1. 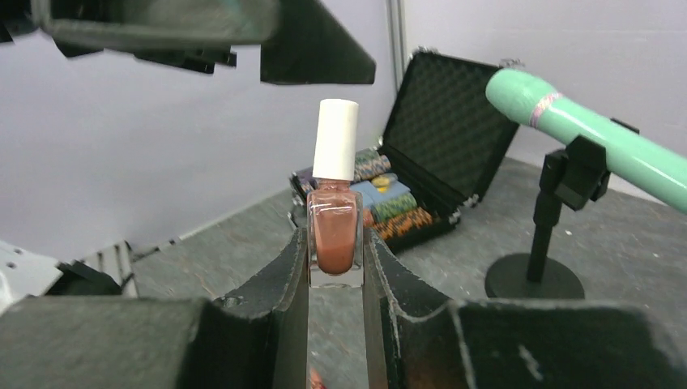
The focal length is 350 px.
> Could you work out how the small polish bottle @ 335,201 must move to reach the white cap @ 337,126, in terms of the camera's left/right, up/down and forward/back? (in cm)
right 0.1cm / up 2.8cm / forward 0.7cm
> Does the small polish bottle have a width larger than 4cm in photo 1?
nope
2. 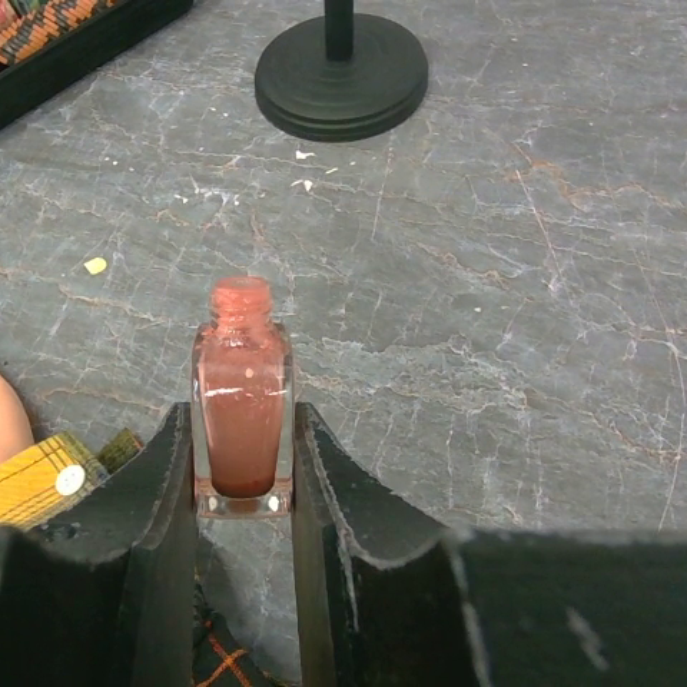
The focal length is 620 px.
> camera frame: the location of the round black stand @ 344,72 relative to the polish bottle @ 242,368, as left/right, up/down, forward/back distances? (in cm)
right 5.7cm / up 17.2cm / forward 26.1cm
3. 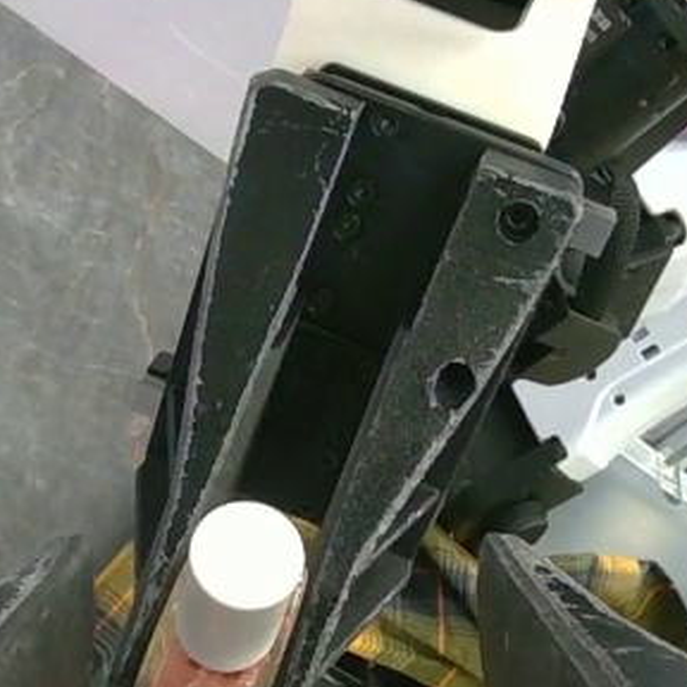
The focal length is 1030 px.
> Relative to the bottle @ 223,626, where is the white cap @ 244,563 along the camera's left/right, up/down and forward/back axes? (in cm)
right 0.3cm / up 0.9cm / back 0.5cm
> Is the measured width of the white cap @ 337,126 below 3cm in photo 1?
yep
